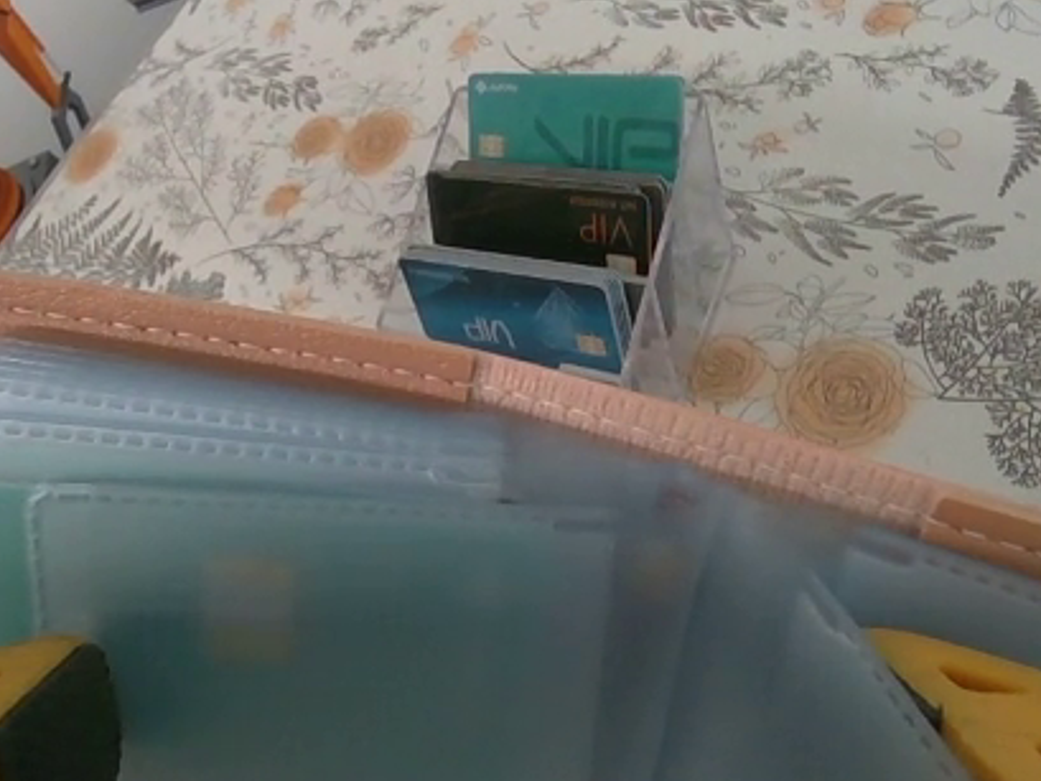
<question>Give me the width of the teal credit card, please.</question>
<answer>About 3.2 cm across.</answer>
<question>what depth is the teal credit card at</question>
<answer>About 34.7 cm from the camera.</answer>
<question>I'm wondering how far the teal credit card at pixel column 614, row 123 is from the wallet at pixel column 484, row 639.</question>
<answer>About 27.8 cm apart.</answer>
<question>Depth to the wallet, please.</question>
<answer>Its depth is about 9.2 cm.</answer>
